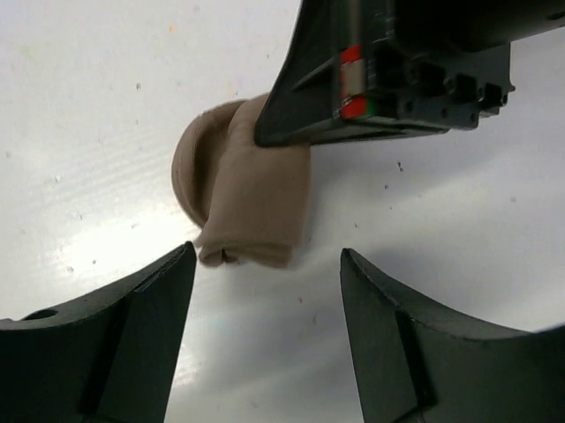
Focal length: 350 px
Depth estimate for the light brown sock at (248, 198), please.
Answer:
16.9 cm
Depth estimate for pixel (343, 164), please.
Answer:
21.5 cm
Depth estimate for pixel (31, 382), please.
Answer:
5.7 cm
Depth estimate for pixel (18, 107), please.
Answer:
21.0 cm
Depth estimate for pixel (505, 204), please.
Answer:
21.6 cm
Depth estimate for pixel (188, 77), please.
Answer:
21.7 cm
